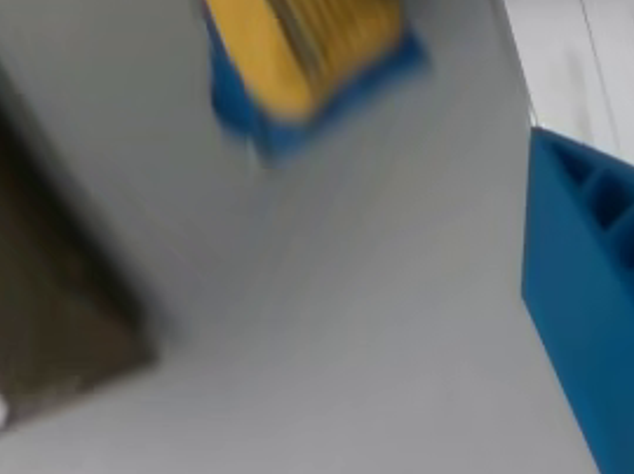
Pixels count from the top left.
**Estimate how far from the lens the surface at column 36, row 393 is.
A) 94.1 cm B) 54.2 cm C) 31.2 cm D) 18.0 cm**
C

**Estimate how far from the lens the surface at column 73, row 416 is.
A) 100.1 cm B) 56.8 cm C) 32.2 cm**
C

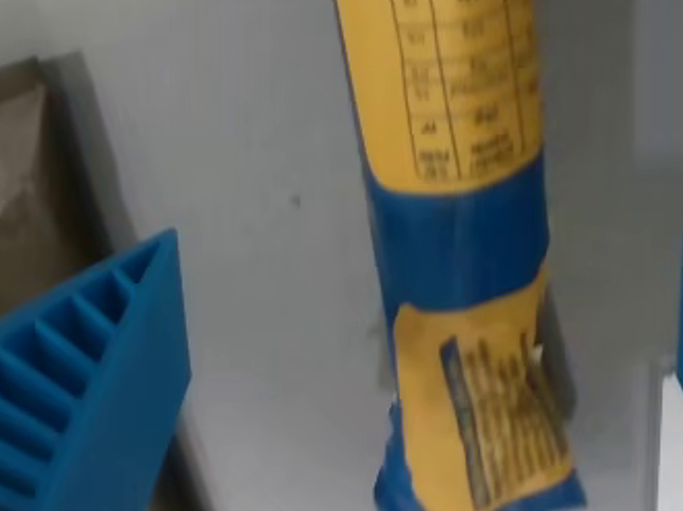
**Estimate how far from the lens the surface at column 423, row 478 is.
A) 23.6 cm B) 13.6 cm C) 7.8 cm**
A

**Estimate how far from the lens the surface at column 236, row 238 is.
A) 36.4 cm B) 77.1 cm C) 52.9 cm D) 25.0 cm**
D

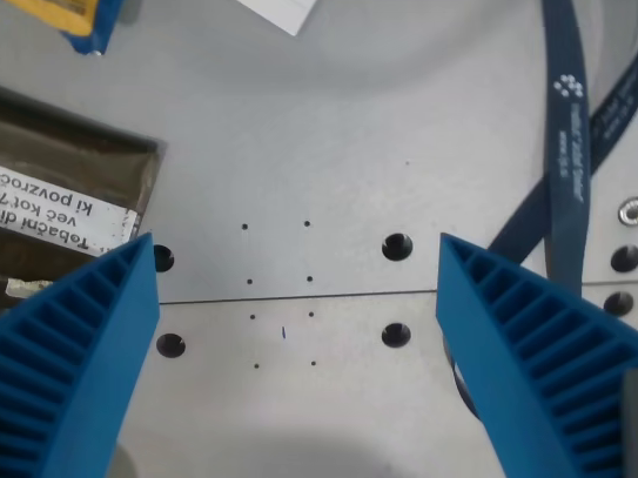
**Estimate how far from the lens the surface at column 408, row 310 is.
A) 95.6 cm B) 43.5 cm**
B

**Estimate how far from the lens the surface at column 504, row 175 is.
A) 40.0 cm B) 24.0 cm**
A

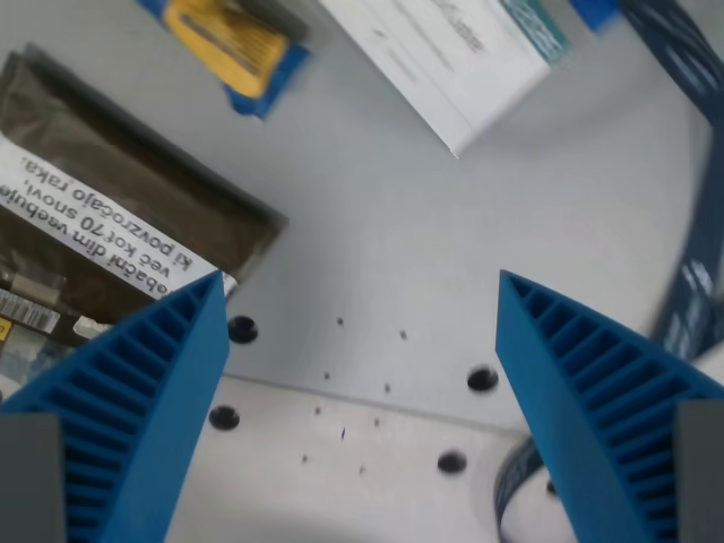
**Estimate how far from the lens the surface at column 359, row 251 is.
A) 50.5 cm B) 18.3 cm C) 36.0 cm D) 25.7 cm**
C

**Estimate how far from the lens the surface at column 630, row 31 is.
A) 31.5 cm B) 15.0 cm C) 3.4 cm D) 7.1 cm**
A

